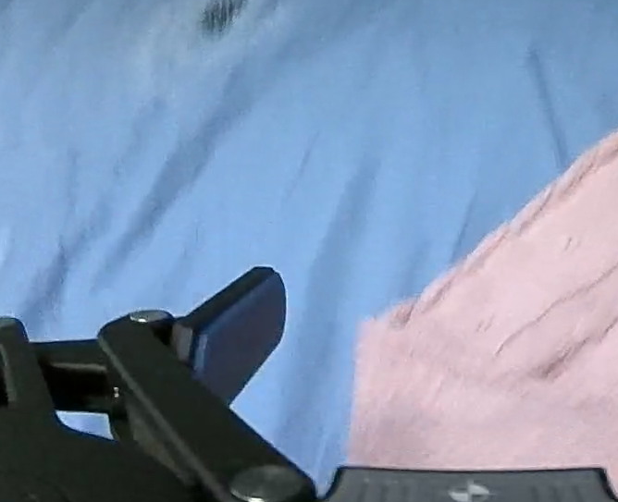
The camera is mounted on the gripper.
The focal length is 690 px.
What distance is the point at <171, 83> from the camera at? 415 mm.
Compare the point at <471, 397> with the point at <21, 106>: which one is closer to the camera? The point at <471, 397>.
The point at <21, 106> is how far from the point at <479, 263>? 352 mm.
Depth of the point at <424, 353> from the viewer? 238 mm.
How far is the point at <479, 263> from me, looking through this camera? 265 mm.
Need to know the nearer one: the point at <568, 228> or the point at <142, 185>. The point at <568, 228>.
